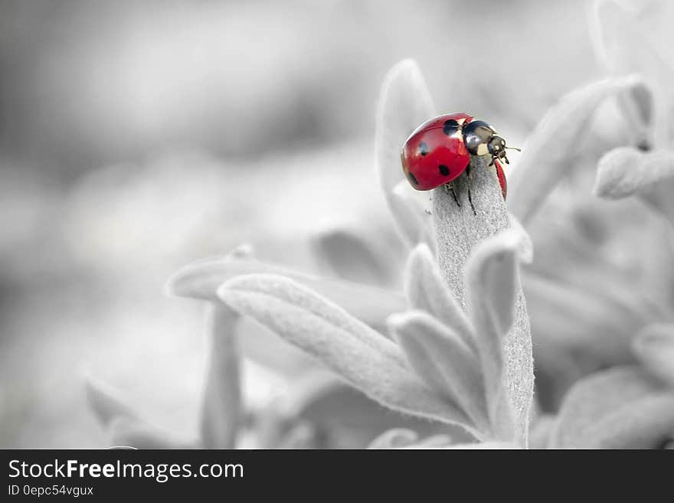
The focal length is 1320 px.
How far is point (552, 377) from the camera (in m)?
0.101
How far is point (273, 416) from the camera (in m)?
0.103
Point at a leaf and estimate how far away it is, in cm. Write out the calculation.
Location: (453, 267)
Edges: (462, 175), (525, 444)
Apparent size = √((525 − 462)² + (444 − 175)²) = 276 px
Real size ≈ 1.6 cm
Distance = focal length × real size ÷ apparent size = 1320 × 1.6 ÷ 276 = 7.7 cm
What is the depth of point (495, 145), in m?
0.083
